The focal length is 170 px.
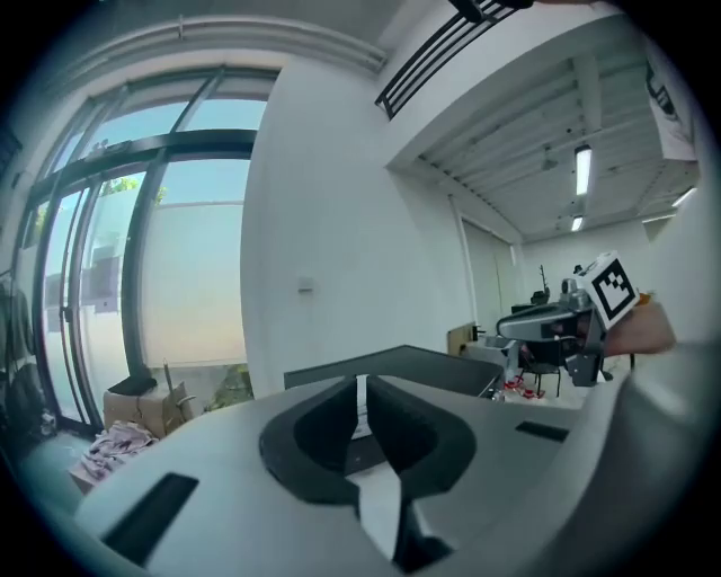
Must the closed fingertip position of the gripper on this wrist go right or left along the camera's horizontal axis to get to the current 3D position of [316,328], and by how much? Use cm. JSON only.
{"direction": "left", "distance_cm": 26.8}

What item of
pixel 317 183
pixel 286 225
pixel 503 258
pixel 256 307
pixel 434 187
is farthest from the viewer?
pixel 503 258

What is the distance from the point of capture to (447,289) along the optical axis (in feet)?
5.699

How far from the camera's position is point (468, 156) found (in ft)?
4.955

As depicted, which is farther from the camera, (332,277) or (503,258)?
(503,258)

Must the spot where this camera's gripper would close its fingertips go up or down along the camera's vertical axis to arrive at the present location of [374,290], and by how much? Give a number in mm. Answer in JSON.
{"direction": "up", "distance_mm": 64}

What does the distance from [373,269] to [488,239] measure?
315.8 cm

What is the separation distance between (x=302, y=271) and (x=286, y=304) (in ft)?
0.756

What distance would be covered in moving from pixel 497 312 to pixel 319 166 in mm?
3714

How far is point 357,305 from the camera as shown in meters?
1.189

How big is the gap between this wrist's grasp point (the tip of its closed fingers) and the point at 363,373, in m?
0.511

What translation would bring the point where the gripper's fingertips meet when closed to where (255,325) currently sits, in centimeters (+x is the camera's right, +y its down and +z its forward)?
(-58.6, 13.6, 76.0)

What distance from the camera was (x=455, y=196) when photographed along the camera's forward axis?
209.0cm

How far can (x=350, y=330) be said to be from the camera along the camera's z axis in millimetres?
1144

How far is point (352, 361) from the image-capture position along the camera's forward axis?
711mm

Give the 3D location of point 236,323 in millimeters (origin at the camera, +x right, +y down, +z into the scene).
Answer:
(-886, 237, 1080)

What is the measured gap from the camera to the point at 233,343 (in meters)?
1.063

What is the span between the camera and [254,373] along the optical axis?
0.832 metres

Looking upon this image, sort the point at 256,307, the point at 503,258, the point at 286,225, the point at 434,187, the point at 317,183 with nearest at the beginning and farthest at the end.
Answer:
1. the point at 256,307
2. the point at 286,225
3. the point at 317,183
4. the point at 434,187
5. the point at 503,258

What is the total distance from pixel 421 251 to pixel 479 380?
1.393 meters

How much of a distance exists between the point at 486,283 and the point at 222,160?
395.4cm

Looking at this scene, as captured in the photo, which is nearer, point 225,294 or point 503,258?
point 225,294

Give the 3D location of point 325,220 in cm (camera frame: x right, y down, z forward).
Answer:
(-22.8, -50.1, 113.1)

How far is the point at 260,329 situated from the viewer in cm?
88.2

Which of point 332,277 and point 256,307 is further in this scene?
point 332,277

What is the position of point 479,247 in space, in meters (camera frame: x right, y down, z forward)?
(2.162, -0.787, 2.596)

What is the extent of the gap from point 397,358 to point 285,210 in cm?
108.7
